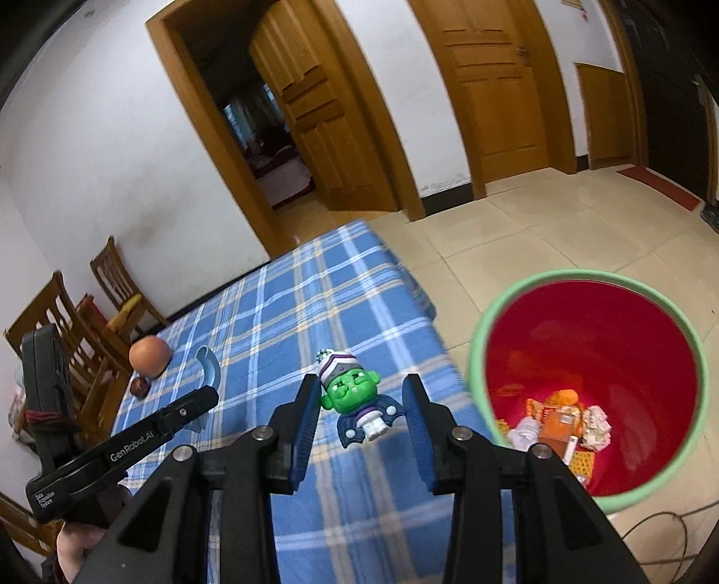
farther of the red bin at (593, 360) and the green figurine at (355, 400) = red bin
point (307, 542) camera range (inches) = 5
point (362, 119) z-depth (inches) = 54
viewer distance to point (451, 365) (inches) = 8
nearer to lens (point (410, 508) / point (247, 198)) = point (410, 508)
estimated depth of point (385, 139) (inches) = 50
